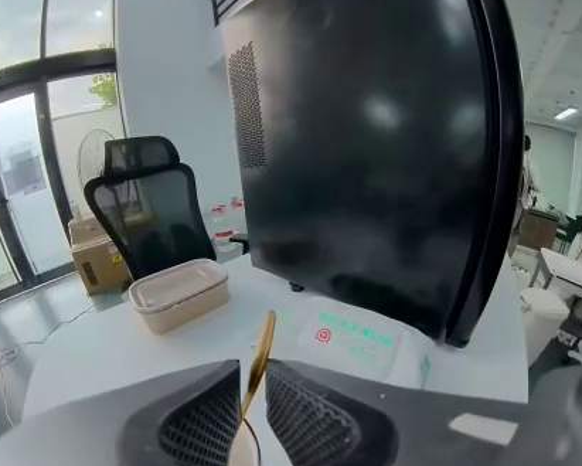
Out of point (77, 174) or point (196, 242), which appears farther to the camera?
point (77, 174)

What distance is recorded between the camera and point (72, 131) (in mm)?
1603

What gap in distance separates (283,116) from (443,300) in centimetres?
29.9

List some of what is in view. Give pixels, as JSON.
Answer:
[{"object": "thin golden stick", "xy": [258, 357]}, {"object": "cup", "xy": [242, 463]}]

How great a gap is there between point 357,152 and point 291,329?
0.710ft

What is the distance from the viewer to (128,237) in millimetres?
678

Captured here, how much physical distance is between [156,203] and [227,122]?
92.72 inches

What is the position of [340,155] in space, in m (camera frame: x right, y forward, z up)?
(0.059, 0.250, 0.091)

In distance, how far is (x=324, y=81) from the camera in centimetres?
22.9

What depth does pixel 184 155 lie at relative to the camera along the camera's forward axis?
2.393 meters

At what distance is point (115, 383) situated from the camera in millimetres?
170

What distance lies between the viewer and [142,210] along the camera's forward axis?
2.442 ft

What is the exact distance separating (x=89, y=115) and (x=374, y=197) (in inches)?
124.53

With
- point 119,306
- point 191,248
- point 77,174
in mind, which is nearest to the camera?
point 119,306

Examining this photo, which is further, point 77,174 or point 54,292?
point 77,174

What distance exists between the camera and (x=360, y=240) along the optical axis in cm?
26.6

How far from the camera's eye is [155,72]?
1.925 meters

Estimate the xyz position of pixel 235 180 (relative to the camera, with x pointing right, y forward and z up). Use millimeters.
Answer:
(-766, 2945, 758)
